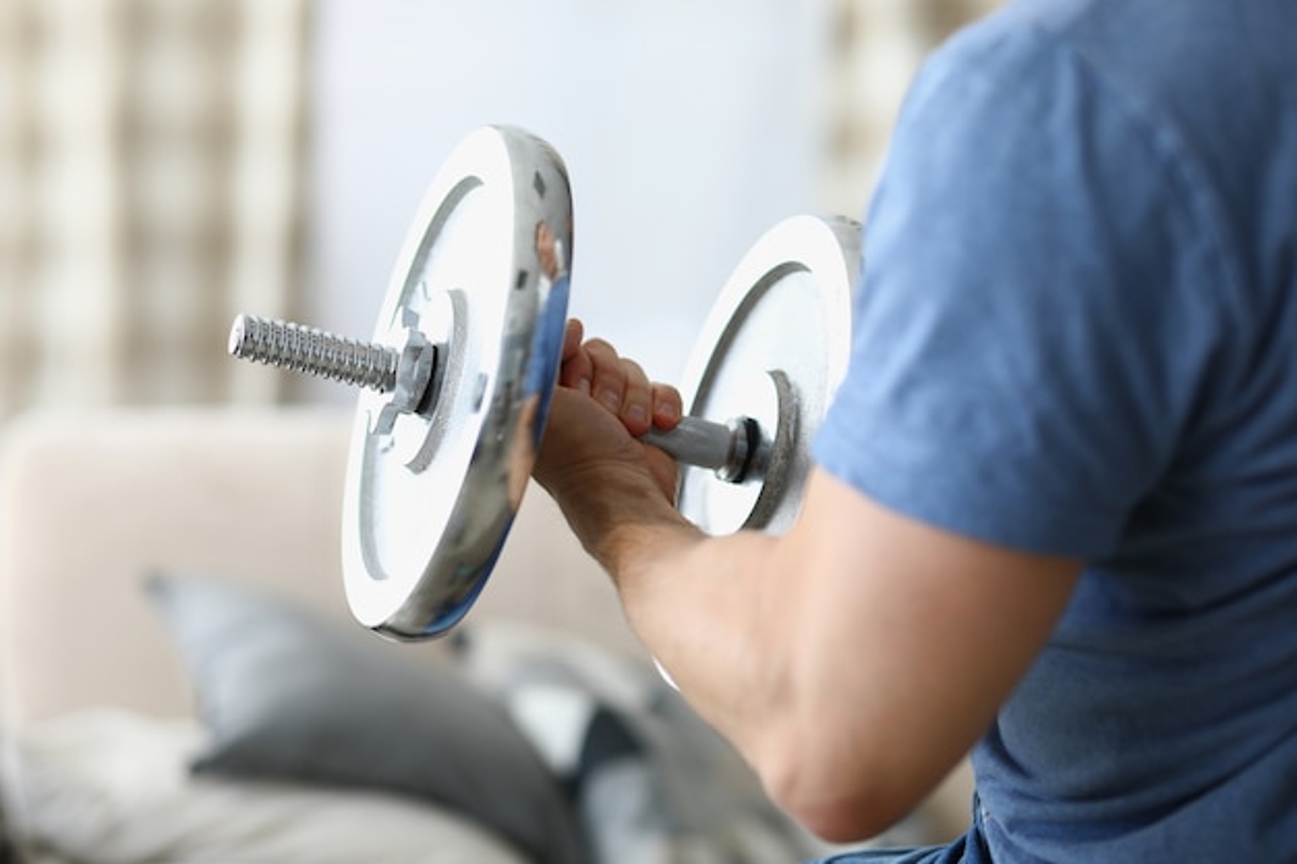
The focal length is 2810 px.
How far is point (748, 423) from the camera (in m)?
1.29
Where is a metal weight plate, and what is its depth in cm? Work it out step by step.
Location: (471, 392)
Opposite edges: (396, 637), (521, 131)
Apparent size = sqrt((521 - 396)**2 + (637 - 131)**2) = 521 px
Actual size ~ 21.4 cm
Depth = focal length * actual size / apparent size = 2810 * 21.4 / 521 = 115.4 cm
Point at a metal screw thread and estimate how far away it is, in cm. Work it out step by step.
Location: (313, 353)
Opposite edges: (231, 332), (394, 371)
Apparent size = sqrt((394 - 231)**2 + (371 - 332)**2) = 168 px
Actual size ~ 7.4 cm
Depth = focal length * actual size / apparent size = 2810 * 7.4 / 168 = 123.8 cm
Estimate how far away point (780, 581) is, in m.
1.00
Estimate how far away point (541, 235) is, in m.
1.12
